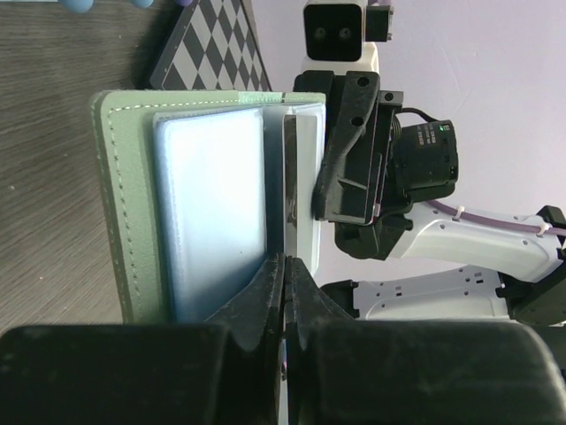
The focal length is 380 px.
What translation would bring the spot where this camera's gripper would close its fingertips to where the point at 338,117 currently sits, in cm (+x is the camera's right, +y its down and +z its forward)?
(3.5, -7.7, 8.5)

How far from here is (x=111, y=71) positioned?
294mm

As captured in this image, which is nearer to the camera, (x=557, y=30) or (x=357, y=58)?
(x=357, y=58)

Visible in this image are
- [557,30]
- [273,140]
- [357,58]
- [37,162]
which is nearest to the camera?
[273,140]

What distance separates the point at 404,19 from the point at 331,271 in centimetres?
55.2

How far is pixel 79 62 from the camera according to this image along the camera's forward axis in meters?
0.263

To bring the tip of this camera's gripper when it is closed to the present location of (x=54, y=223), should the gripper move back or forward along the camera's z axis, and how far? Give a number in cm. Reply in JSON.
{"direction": "forward", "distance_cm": 8.2}

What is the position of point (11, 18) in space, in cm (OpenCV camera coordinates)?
(-15.2, -10.9, 21.5)

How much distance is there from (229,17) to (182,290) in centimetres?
48.7

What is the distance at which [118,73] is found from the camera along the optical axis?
0.990 feet

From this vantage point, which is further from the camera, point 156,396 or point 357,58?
point 357,58

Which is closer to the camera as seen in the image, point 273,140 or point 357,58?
point 273,140

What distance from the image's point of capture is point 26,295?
0.210 m

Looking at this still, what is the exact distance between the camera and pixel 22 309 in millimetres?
207

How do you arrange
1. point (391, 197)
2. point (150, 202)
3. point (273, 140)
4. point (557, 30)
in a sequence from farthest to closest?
1. point (557, 30)
2. point (391, 197)
3. point (273, 140)
4. point (150, 202)

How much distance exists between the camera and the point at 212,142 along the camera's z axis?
103 mm

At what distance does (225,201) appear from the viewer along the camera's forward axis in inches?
4.46

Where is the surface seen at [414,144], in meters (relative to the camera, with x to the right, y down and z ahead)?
(0.111, -0.057, 0.321)

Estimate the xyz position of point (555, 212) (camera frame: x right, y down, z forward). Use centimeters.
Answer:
(31.2, 0.0, 42.8)

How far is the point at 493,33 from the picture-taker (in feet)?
2.140

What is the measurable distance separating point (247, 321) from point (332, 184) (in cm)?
13.8

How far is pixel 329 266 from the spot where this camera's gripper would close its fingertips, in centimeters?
78.2

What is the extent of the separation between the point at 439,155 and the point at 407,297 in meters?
0.265

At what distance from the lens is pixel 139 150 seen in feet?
0.268

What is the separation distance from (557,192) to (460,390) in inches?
35.45

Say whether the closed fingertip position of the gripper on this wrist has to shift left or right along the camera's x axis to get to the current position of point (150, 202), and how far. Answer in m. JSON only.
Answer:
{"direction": "left", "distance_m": 0.029}

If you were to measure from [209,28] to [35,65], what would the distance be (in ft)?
0.797
